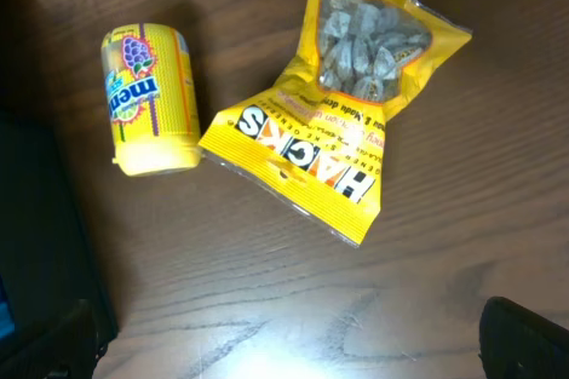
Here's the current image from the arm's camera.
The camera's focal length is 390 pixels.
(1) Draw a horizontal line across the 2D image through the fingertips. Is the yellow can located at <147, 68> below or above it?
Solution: above
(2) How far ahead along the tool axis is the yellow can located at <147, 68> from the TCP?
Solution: 17.7 centimeters
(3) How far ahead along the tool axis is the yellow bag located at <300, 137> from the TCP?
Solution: 14.4 centimeters
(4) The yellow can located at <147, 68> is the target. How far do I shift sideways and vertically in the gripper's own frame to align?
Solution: left 8.4 centimeters, up 3.7 centimeters
